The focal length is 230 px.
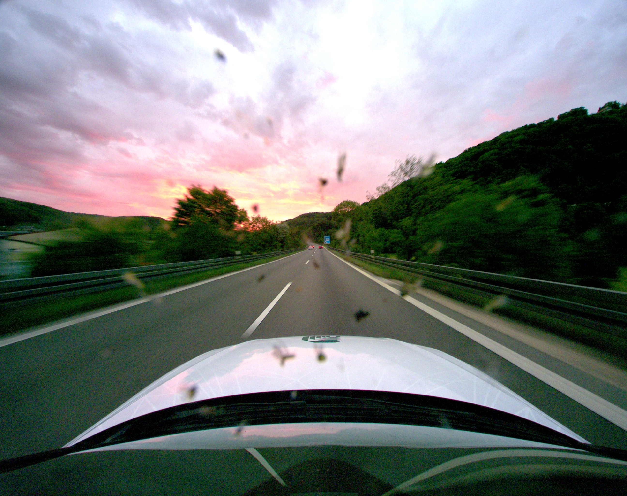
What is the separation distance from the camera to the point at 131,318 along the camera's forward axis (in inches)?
207

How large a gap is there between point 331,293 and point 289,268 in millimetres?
10257

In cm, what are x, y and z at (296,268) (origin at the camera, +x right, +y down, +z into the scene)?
(-160, 161, 1736)

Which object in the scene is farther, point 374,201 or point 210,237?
point 374,201

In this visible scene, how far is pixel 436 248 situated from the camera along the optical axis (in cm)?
2226

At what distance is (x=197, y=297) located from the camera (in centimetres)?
755

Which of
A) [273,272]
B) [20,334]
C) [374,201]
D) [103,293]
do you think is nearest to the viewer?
[20,334]

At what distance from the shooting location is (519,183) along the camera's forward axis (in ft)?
74.9

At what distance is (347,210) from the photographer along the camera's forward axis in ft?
261

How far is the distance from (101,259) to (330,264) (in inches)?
594

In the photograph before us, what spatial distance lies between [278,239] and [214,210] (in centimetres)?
2566

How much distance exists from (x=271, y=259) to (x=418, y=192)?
2256 cm

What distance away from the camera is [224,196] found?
1193 inches

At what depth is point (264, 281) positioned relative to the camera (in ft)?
35.8

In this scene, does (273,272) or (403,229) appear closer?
(273,272)

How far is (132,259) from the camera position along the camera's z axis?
37.9ft

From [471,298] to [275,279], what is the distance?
8025mm

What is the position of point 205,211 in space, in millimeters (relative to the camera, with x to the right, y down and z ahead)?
(-13004, -4025, 27157)

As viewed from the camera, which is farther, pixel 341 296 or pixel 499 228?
pixel 499 228

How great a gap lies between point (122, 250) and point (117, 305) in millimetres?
6577

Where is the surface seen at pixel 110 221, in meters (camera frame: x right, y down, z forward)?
(-9.71, -1.16, 10.96)

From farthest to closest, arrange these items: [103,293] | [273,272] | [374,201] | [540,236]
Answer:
[374,201] → [540,236] → [273,272] → [103,293]

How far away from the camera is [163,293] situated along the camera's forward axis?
8257mm
